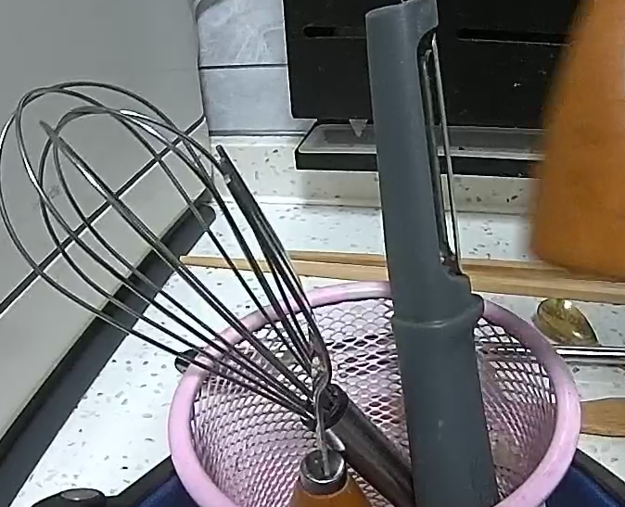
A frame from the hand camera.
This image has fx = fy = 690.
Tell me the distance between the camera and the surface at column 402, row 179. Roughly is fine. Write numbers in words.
Twelve centimetres.
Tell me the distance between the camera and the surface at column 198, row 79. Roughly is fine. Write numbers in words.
Forty-four centimetres.
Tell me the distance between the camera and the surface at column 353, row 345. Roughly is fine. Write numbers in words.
Eighteen centimetres.
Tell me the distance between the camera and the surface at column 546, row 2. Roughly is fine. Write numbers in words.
Thirty-two centimetres.
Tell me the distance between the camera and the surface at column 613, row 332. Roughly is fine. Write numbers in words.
Thirty-one centimetres.
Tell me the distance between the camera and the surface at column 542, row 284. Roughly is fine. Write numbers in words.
Thirty-four centimetres.
